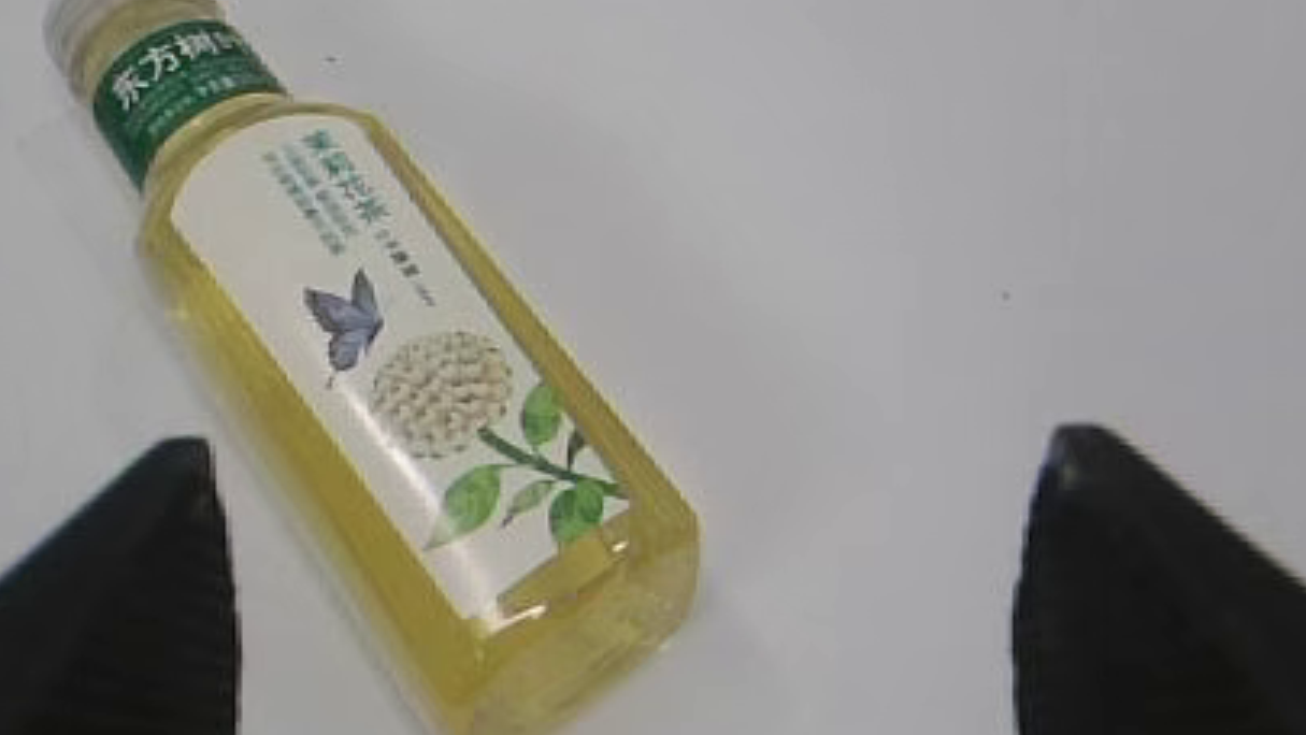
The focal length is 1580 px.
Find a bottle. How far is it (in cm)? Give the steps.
Position in the image: (511, 543)
Endpoints: (236, 411), (465, 233)
Apparent size = sqrt((465 - 236)^2 + (411 - 233)^2) = 290 px
Actual size ≈ 5.8 cm
Distance = focal length * actual size / apparent size = 1580 * 5.8 / 290 = 31.6 cm
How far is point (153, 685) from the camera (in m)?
0.098
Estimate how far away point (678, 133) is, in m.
0.421
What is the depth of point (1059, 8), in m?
0.452
